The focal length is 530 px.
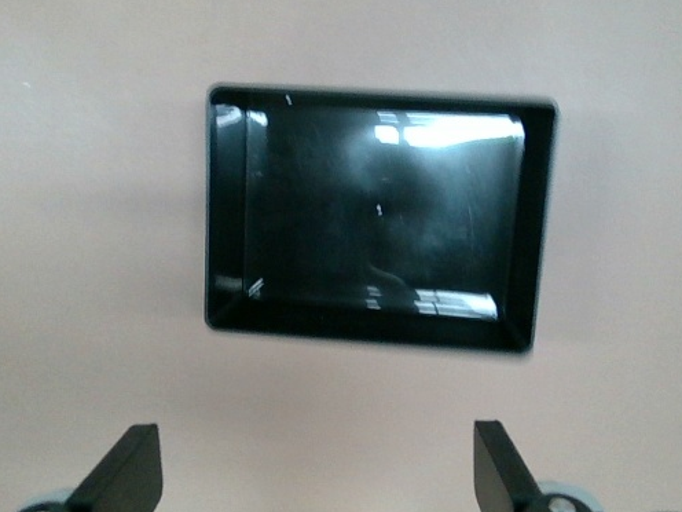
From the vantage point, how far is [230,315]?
633mm

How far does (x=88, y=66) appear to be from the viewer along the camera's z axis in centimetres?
60.1

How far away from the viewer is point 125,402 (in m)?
0.683

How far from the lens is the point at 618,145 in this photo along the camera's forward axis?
21.56 inches

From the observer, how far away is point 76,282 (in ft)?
2.157

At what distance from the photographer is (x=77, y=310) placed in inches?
26.17

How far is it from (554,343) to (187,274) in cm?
43.3

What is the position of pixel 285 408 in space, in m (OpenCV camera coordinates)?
(-0.067, 0.185, 0.657)

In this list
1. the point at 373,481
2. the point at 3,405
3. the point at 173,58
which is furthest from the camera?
the point at 3,405

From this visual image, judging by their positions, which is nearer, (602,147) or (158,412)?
(602,147)

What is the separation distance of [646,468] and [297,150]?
21.43 inches

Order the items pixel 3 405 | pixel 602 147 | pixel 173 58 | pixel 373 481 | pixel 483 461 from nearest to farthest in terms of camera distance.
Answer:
1. pixel 483 461
2. pixel 602 147
3. pixel 173 58
4. pixel 373 481
5. pixel 3 405

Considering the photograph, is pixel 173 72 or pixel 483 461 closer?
pixel 483 461

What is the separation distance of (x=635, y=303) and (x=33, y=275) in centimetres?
71.1

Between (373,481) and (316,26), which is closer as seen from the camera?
(316,26)

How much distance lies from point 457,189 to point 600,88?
179mm

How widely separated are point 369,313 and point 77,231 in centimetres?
36.3

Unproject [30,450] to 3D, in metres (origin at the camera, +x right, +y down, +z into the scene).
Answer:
(-0.409, 0.256, 0.716)

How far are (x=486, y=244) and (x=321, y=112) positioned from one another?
23.0cm

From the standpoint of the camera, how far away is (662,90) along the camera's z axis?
530 mm

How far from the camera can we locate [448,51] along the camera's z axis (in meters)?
0.549

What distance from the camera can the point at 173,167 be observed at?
613 mm

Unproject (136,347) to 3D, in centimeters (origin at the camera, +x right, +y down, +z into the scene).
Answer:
(-25.2, 11.2, 66.5)
